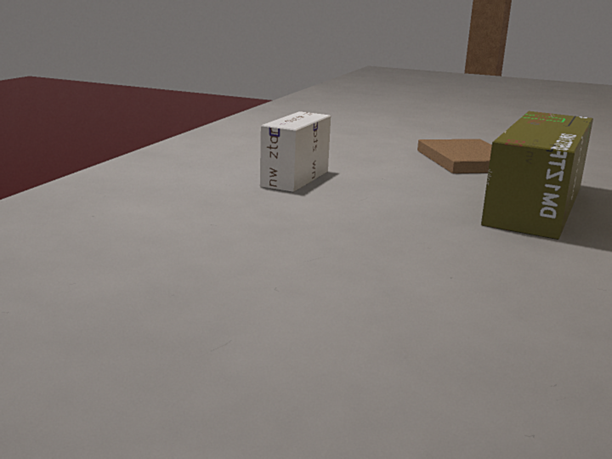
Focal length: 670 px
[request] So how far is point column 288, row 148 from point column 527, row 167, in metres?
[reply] 0.168 m
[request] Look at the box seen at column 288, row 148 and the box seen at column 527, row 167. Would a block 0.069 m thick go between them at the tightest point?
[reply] yes
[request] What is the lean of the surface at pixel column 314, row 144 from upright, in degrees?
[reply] 0 degrees
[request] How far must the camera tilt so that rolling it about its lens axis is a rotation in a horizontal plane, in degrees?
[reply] 70 degrees
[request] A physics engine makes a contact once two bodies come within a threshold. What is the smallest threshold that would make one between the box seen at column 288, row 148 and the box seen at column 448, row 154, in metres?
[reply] 0.105 m
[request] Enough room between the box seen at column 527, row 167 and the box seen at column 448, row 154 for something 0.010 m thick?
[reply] yes
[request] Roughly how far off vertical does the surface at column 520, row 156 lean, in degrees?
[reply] 0 degrees
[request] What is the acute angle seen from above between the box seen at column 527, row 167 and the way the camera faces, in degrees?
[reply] 26 degrees
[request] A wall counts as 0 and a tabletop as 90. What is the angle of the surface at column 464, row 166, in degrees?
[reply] 1 degree
